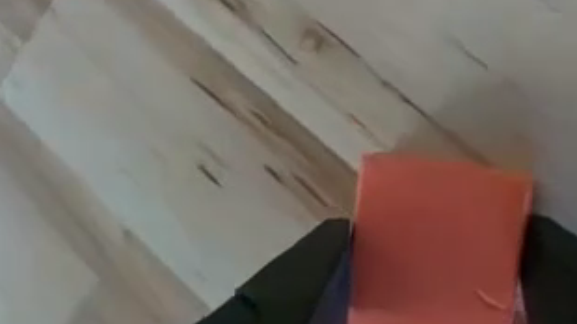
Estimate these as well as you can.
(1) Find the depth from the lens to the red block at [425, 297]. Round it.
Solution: 4 inches
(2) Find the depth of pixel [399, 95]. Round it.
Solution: 4 inches
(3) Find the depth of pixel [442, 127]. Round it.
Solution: 4 inches
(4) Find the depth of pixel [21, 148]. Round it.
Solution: 5 inches
